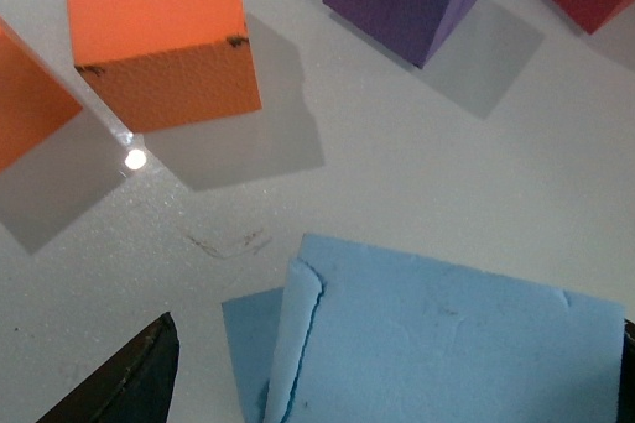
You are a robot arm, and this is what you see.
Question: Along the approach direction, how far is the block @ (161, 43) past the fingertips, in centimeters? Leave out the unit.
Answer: 9.1

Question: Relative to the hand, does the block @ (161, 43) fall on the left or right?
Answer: left

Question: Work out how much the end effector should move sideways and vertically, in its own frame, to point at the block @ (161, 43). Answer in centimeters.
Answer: 6.2 left, 3.4 up

